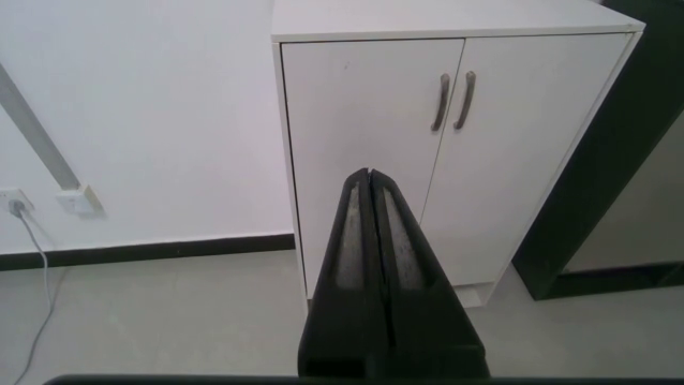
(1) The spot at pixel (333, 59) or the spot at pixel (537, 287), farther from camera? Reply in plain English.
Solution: Probably the spot at pixel (537, 287).
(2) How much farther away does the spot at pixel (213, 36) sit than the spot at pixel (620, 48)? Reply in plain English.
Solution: The spot at pixel (213, 36) is farther by 17.2 centimeters.
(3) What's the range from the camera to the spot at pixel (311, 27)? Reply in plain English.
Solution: It's roughly 41.0 centimeters from the lens.
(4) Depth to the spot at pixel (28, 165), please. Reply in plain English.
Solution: Roughly 77.5 centimeters from the viewpoint.
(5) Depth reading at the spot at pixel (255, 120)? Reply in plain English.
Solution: The spot at pixel (255, 120) sits about 75.9 centimeters away.
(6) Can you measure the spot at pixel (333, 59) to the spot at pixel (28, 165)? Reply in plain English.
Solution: The distance is about 77.4 centimeters.
